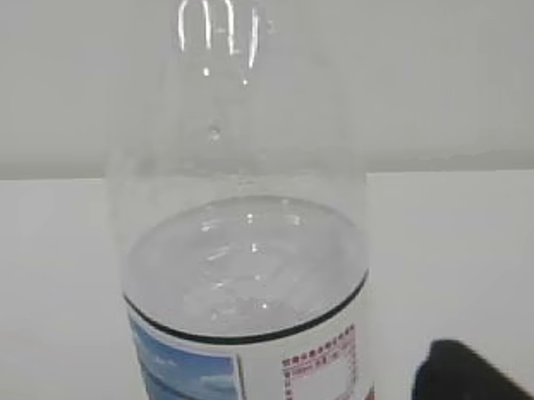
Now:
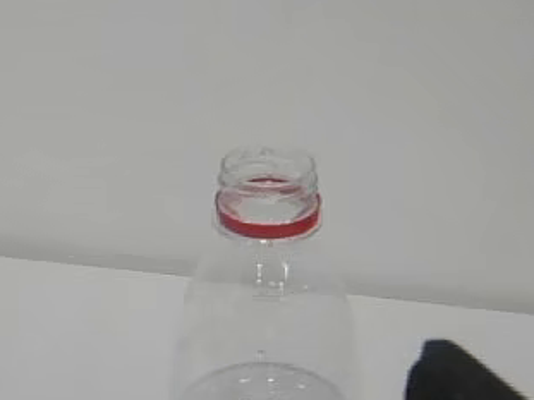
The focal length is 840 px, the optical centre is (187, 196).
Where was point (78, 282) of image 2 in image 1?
[50, 192]
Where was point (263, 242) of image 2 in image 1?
out of view
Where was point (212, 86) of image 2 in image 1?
out of view
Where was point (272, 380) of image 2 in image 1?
[241, 179]
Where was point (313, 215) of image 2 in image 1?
out of view
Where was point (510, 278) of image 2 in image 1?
out of view
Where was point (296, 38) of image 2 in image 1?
out of view
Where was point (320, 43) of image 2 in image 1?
out of view
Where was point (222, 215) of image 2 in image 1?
out of view
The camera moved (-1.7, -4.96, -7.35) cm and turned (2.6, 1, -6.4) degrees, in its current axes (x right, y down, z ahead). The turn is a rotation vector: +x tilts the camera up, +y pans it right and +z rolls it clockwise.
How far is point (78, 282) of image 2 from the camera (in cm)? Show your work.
Match in image 1: (50, 192)
Lens distortion: small
With the camera's turn undone = (50, 192) rotated by (-2.6, -1, 6.4) degrees = (34, 214)
Parallax in y = 214 − 282 = -68 px
Pixels from centre = 214 − 196 = 18 px
Depth = (focal length × move down − pixels from centre × move ahead) ÷ parallax = (840 × (-4.96) − 18 × (-7.35)) ÷ (-68) = (-4166.4 − (-132.3)) ÷ (-68) = -4034.1 ÷ (-68) = 59.3 cm
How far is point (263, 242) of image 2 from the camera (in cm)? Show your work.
Match in image 1: out of view, so can't triangulate
Estimated depth ≈ 23.8 cm
